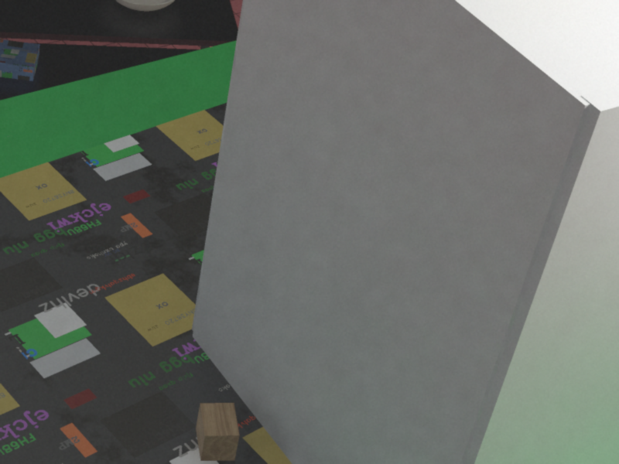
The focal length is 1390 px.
Question: Compared with pixel (x=158, y=39), is the block seen at (x=217, y=431) closer to the camera? (Y/N)
Answer: Y

Question: What depth does the camera see pixel (x=316, y=315) at, in millimeters? Digits only.
Answer: 921

Question: Tell me the distance from the viewpoint to pixel (x=333, y=369). (Unit: millimeters) Digits only.
Answer: 919

Question: Estimate depth: pixel (x=558, y=290). (Unit: millimeters) Digits only.
Answer: 747

Question: Give me the range from the camera to pixel (x=574, y=420). (Unit: millimeters) Digits only.
Answer: 861

Question: Report the depth value at pixel (x=464, y=10). (Unit: millimeters) Digits only.
Answer: 721

Question: Estimate the true distance between the block seen at (x=217, y=431) and pixel (x=333, y=369). (Unit: millimeters) Digits only.
Answer: 111

